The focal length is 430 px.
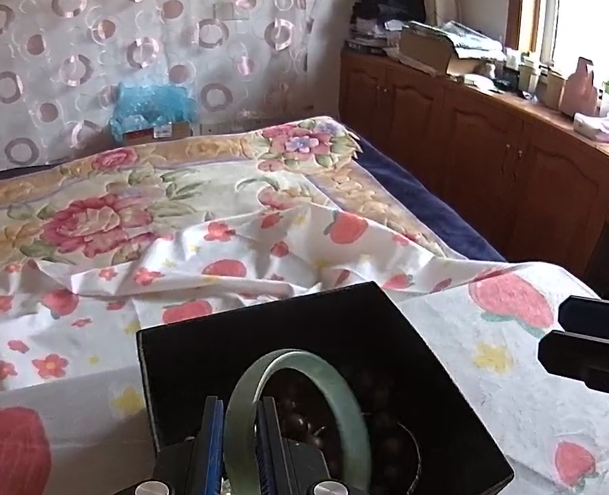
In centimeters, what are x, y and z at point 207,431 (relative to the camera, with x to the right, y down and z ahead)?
(-2.3, 4.5, 9.5)

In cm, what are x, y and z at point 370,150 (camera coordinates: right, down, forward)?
(20.8, -30.2, 128.6)

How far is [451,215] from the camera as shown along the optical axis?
3.385 ft

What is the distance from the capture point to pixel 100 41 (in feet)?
5.061

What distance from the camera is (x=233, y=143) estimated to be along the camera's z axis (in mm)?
1255

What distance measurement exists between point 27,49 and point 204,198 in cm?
123.0

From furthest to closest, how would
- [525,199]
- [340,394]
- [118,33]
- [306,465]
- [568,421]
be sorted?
[118,33] → [525,199] → [568,421] → [340,394] → [306,465]

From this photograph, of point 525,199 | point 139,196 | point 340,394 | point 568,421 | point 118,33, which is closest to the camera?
point 340,394

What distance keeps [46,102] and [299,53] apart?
1205mm

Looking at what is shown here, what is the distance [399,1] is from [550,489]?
6.998 ft

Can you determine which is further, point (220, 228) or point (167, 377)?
point (220, 228)

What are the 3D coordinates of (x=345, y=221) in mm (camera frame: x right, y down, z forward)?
(77, -49, 790)

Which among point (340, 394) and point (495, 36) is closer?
point (340, 394)

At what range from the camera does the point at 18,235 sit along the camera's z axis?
83.3cm

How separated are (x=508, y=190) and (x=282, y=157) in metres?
0.802

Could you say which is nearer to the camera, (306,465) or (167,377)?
(306,465)

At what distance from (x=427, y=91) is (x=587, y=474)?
1.677m

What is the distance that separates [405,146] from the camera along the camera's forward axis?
1.848 meters

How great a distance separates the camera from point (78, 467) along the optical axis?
0.564 ft

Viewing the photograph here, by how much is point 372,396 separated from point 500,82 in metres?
1.696

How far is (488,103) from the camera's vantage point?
1.374m

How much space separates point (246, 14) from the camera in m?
1.753

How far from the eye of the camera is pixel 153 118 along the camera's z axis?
5.717 ft
